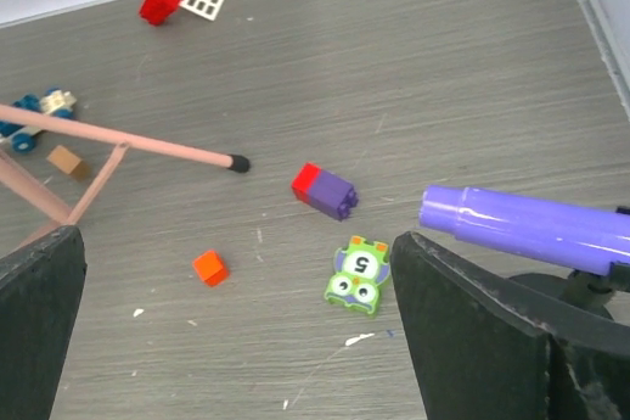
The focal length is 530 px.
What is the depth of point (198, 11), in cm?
75.7
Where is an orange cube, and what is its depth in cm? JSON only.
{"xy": [208, 264], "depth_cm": 54.3}
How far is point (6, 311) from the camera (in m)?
0.101
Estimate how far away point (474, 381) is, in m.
0.095
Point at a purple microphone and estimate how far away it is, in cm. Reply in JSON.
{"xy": [577, 238], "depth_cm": 25.8}
